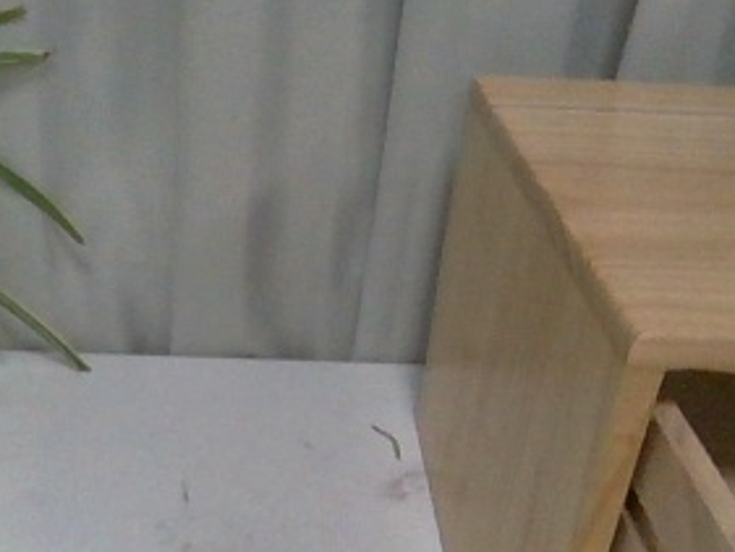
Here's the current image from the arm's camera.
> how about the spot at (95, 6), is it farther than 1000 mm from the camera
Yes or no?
no
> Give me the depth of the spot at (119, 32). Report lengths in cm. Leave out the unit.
56.3
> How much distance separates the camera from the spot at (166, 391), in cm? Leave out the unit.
62.9
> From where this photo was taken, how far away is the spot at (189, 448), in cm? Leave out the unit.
57.7
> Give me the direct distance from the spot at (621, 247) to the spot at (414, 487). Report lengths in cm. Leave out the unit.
25.3
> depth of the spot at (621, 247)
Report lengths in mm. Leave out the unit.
355
